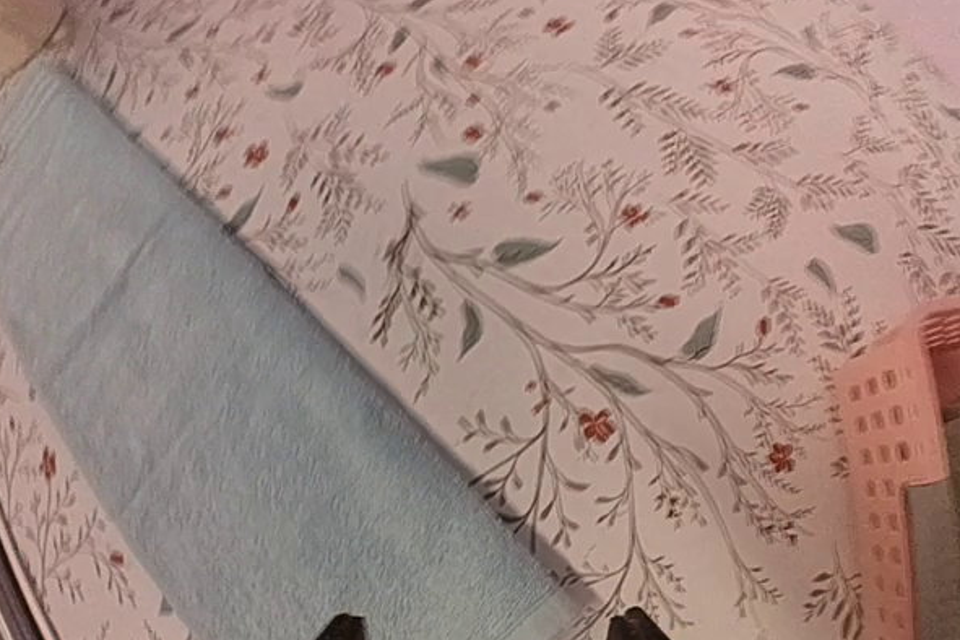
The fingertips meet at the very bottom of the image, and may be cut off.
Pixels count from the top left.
Q1. What distance separates the light blue towel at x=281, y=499 from the camera, in millimeters?
A1. I'd estimate 244mm.

Q2. Relative to my fingertips, how far to the side is the light blue towel, in millimeters?
A2. That's 95mm left.

